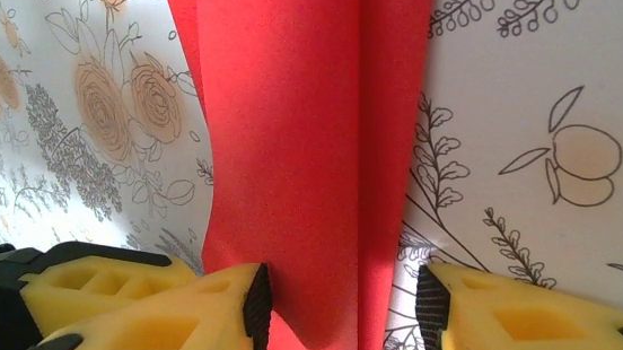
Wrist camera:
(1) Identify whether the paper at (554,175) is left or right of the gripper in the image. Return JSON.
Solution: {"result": "right"}
